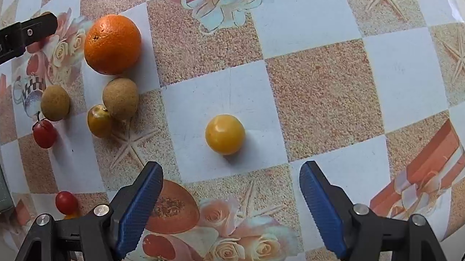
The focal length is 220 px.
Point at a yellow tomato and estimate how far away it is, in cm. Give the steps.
Location: (224, 130)
Edges: (211, 120), (239, 148)
Apparent size = sqrt((239 - 211)**2 + (148 - 120)**2) = 40 px
Real size ~ 2.2 cm
Depth = focal length * real size / apparent size = 220 * 2.2 / 40 = 12.1 cm
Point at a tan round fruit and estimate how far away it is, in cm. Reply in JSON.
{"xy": [120, 94], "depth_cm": 11.7}
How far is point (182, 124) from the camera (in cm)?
13.4
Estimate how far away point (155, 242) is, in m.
0.133
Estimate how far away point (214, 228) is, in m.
0.128
